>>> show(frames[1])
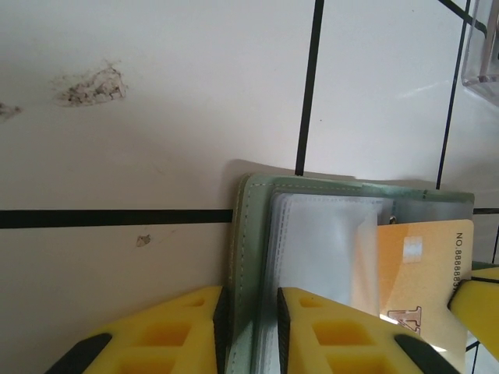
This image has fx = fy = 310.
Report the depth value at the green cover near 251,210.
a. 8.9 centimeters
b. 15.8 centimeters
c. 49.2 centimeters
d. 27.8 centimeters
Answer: a.
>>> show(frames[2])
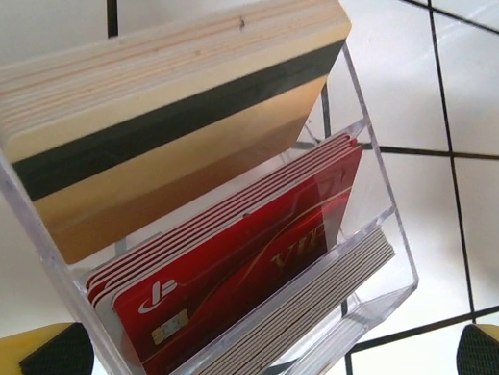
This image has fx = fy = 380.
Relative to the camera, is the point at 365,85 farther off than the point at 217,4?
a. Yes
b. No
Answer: a.
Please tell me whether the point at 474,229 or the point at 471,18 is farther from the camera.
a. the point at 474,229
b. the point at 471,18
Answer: b.
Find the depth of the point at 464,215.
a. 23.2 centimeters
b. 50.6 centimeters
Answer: a.
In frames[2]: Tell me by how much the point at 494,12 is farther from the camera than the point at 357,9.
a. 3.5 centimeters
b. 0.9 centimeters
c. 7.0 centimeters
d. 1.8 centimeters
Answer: c.
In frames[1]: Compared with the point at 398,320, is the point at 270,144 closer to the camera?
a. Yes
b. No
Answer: a.
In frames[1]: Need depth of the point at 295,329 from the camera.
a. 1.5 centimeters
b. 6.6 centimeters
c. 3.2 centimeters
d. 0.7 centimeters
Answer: b.
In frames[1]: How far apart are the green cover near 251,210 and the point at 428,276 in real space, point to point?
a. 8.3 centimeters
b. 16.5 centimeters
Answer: a.
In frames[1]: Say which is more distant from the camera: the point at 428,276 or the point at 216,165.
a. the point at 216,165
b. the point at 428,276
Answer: b.
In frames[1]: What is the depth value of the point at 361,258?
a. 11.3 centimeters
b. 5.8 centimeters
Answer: a.
